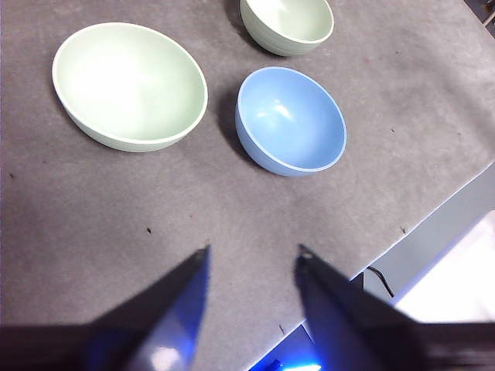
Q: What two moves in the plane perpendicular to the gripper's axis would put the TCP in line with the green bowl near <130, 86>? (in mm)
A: 134 millimetres to the left, then 39 millimetres up
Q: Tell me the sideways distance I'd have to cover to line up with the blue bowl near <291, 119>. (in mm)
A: 48 millimetres to the right
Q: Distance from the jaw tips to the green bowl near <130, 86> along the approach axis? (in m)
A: 0.291 metres
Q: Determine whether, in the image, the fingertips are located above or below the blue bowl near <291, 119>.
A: below
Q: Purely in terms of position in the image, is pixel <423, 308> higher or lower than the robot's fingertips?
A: lower
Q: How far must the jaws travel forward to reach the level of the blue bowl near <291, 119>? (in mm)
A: 347 millimetres
